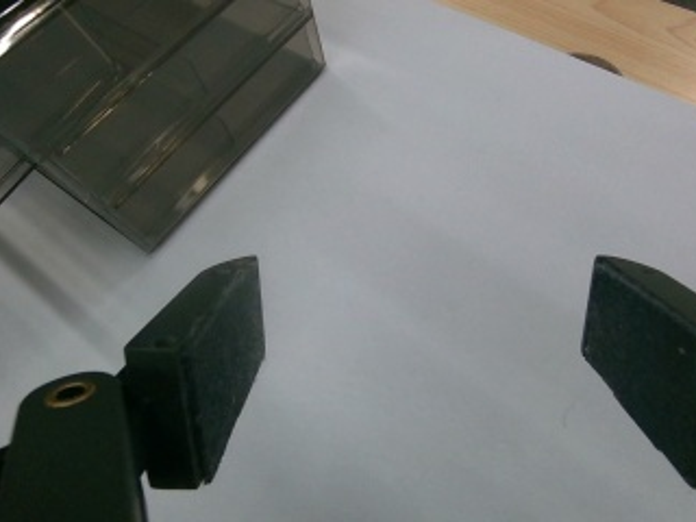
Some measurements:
Please estimate how far the spot at pixel x=294, y=105 lies from the spot at pixel x=564, y=470. Report lengths in cm.
about 20.6 centimeters
Please estimate how far the spot at pixel x=103, y=359 lies from the spot at pixel x=390, y=338. Report lengths in cm.
about 12.2 centimeters
Please estimate how far the spot at pixel x=7, y=70 lies from the spot at pixel x=322, y=470. Report lengths in cm.
about 16.3 centimeters
Give me the range from the camera to the spot at pixel x=7, y=70. Report lengths in cm.
about 14.4 centimeters
What's the camera's distance to the spot at pixel x=322, y=470, in cm?
about 17.5 centimeters
